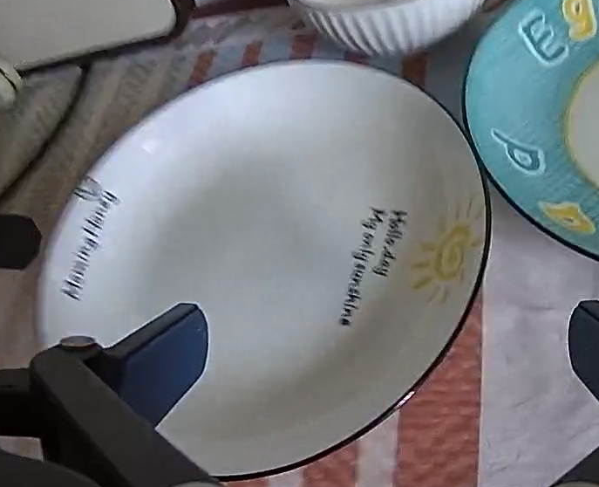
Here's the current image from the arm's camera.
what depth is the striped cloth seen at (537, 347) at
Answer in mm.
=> 231 mm.
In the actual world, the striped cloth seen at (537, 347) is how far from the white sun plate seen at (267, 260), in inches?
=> Just about 4.9 in.
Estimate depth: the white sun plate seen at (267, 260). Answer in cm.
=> It's 29.2 cm away.
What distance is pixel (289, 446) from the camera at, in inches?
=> About 8.4 in.
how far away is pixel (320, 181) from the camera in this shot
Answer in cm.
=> 30.5 cm, roughly.
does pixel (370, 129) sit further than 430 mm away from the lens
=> no
